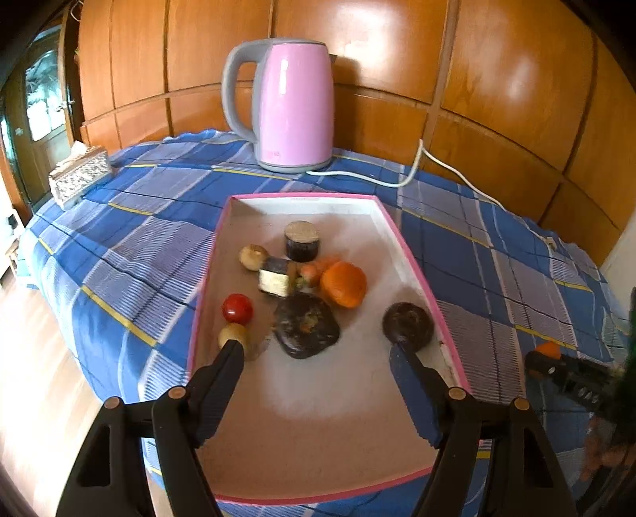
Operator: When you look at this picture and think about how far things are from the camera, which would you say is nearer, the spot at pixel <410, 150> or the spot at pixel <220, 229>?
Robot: The spot at pixel <220, 229>
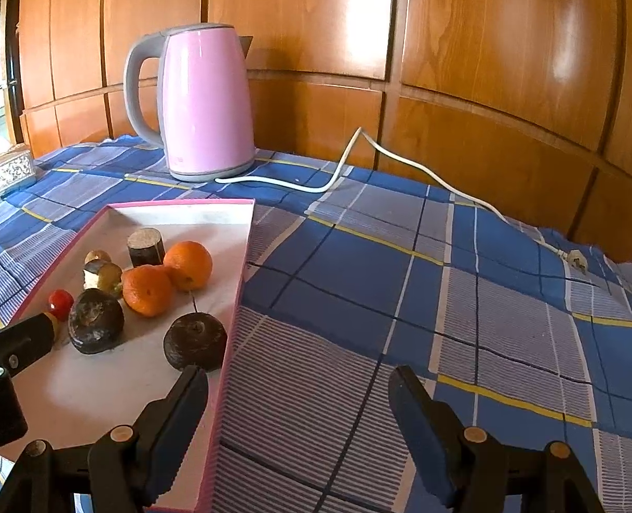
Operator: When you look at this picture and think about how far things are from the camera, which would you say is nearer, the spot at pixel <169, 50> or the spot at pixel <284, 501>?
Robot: The spot at pixel <284, 501>
